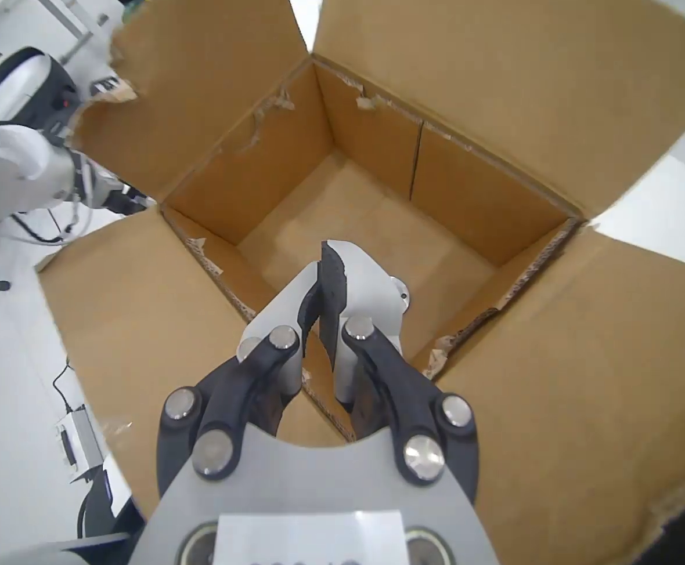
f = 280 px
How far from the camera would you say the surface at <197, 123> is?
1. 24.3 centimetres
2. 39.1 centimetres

1

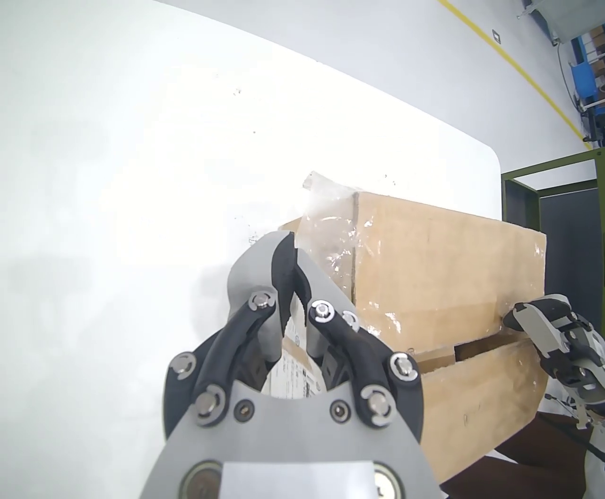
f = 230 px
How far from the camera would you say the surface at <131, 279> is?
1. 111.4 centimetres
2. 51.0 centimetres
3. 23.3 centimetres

3

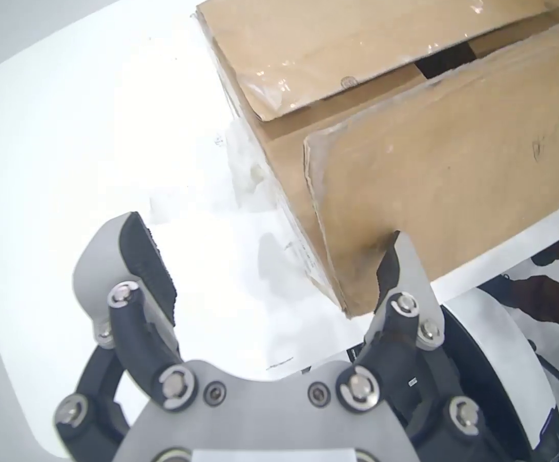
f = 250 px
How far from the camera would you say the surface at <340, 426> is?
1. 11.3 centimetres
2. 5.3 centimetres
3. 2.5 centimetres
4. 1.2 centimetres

2

